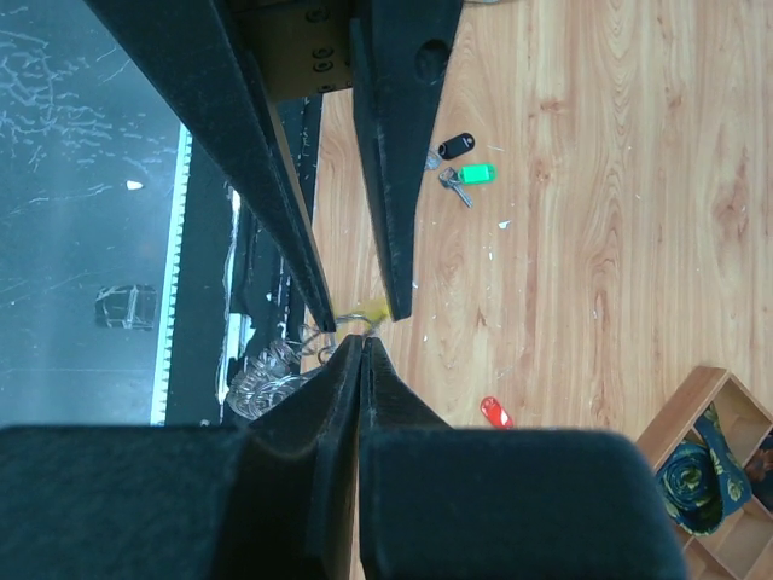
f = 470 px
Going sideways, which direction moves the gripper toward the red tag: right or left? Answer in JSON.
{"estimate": "right"}
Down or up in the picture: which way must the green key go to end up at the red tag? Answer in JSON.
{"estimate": "down"}
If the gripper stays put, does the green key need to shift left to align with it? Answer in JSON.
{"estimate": true}
